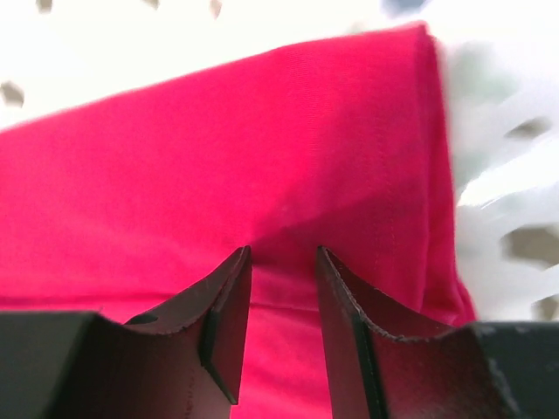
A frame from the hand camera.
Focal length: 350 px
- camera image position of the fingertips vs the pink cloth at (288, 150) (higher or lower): Lower.
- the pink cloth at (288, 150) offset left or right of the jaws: Right by 0.2 centimetres.
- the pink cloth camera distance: 13.6 centimetres.
